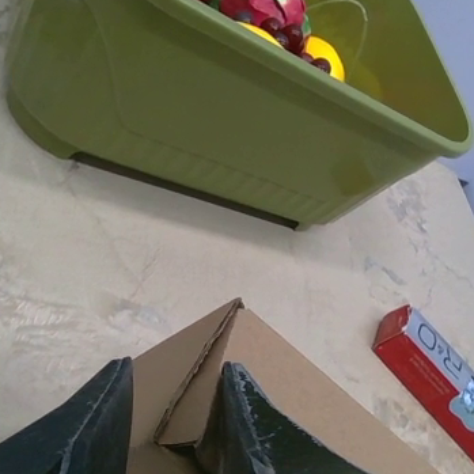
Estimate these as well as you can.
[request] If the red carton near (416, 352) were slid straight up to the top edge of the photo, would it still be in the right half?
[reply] yes
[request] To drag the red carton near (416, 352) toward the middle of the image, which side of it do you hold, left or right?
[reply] left
